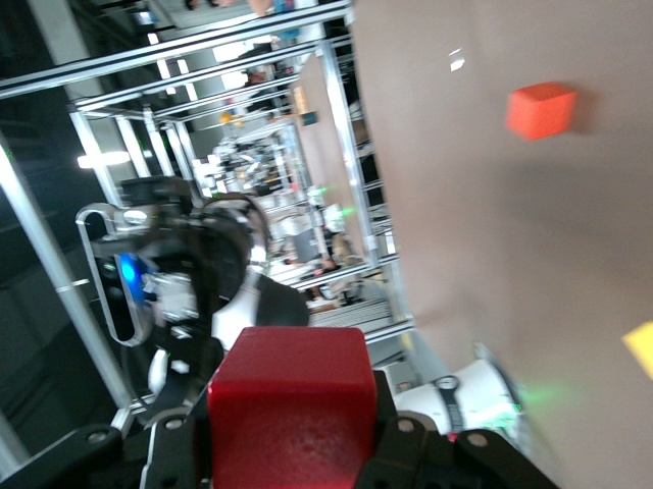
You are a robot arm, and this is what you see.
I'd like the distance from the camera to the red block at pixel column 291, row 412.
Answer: 124 mm
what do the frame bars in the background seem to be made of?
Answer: They look like metal, probably aluminum.
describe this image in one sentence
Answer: A tilted wrist-camera view shows a gripper with a red block close to the lens, a brown surface with other colored pieces on it, another robot arm, and a metal-framed lab in the background.
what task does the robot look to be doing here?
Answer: It looks like a pick-and-place task with colored blocks.
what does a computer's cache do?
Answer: It keeps frequently used data in fast storage so it can be accessed more quickly.
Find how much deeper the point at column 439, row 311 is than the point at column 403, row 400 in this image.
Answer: 343 mm
